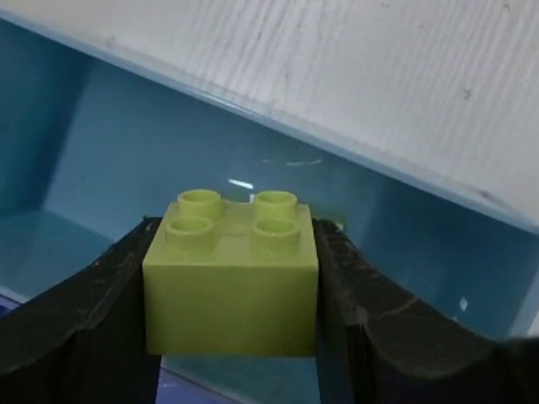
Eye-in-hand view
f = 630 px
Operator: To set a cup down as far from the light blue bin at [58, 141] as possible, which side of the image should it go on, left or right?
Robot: right
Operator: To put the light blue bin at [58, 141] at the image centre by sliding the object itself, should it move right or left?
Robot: right
